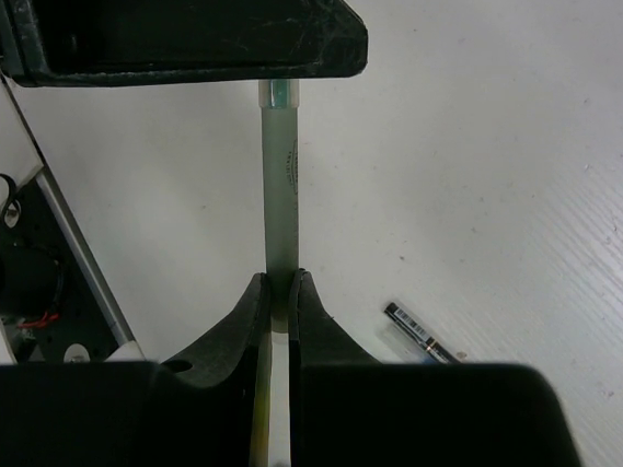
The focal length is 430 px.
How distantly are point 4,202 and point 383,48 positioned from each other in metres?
0.398

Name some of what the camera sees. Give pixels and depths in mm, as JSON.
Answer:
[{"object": "pen", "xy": [279, 190], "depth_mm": 134}]

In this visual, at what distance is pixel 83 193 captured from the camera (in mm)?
399

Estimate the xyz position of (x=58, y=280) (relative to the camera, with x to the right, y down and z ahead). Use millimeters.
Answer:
(-225, 42, 378)

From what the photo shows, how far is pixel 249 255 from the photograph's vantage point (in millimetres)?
331

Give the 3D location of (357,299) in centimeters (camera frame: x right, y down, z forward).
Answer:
(3.1, 4.5, 29.8)

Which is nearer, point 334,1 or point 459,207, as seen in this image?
point 334,1

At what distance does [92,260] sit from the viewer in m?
0.387

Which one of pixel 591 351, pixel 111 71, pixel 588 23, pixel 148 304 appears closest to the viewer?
pixel 111 71

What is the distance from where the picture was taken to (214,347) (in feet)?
0.275

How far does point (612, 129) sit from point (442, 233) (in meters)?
0.115

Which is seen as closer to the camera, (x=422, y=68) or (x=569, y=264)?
(x=569, y=264)

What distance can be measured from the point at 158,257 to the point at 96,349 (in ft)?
0.315

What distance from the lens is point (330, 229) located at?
1.022 feet

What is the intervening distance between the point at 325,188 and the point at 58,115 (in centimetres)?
30.0

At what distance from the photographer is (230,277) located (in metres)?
0.335

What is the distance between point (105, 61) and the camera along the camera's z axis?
107 mm

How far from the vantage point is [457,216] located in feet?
0.928
